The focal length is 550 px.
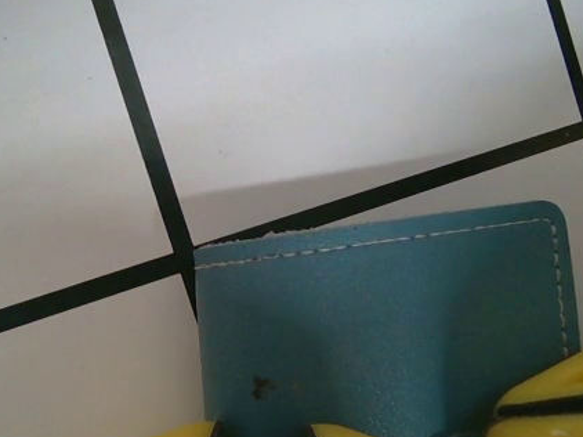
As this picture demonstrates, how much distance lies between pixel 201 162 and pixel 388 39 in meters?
0.049

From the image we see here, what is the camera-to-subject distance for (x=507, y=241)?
99 mm

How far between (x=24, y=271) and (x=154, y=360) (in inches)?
1.12

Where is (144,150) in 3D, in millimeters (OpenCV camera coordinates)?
(-28, -13, 103)

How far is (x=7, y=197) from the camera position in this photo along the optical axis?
9.5cm

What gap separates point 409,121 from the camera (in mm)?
120

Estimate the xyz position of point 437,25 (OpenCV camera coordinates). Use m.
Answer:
(0.032, -0.042, 0.124)

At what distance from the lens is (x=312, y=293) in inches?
3.61

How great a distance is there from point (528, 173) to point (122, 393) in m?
0.099

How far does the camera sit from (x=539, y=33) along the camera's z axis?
0.132m

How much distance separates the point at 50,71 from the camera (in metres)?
0.099

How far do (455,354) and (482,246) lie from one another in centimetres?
2.0

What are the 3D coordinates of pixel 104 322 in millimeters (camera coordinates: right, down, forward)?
(-34, 19, 98)

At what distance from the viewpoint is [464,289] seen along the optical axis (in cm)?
9.7

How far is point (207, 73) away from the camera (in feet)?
0.354

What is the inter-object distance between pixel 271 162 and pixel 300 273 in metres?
0.028

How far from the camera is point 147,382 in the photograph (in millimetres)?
99

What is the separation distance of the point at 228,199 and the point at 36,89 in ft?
0.133
